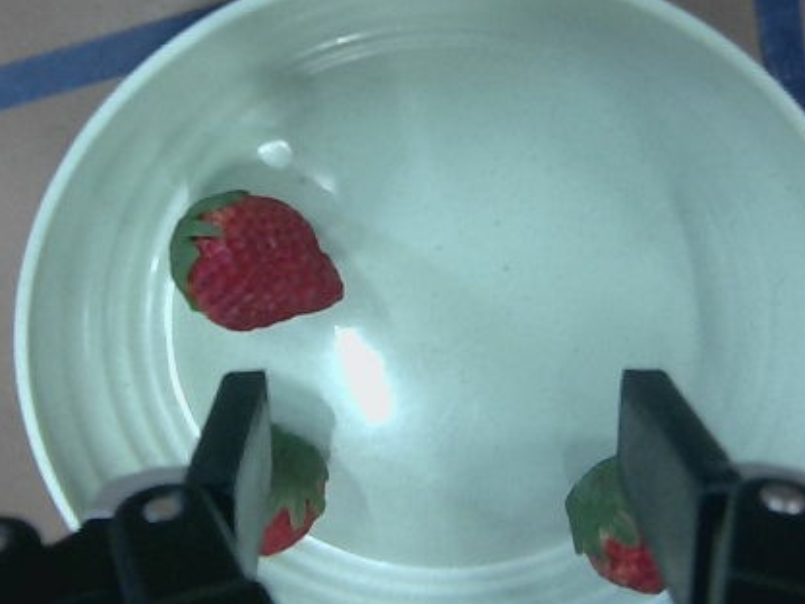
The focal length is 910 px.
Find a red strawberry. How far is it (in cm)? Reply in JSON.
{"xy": [252, 266], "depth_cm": 19.0}
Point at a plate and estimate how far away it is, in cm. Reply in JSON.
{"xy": [556, 188], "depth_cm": 21.0}
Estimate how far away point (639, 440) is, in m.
0.14
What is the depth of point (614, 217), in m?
0.21
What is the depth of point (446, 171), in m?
0.21
